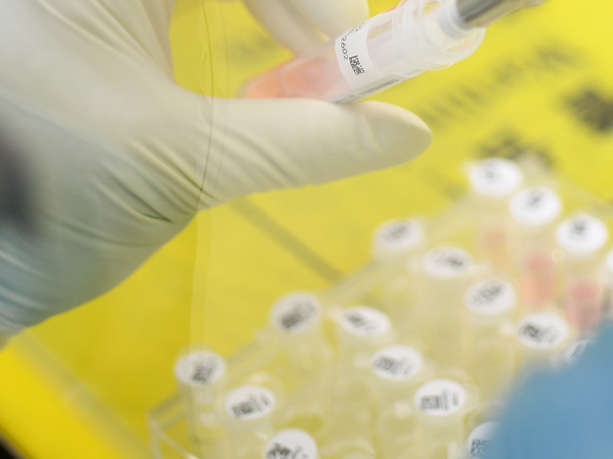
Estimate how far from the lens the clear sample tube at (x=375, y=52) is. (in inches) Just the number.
13.6

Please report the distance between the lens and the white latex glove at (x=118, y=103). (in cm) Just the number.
34.2

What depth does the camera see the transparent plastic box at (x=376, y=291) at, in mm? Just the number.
453

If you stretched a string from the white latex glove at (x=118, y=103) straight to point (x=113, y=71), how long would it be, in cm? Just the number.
0.6

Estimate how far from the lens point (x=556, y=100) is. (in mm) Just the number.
542

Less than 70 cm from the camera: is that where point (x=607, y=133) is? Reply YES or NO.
YES.

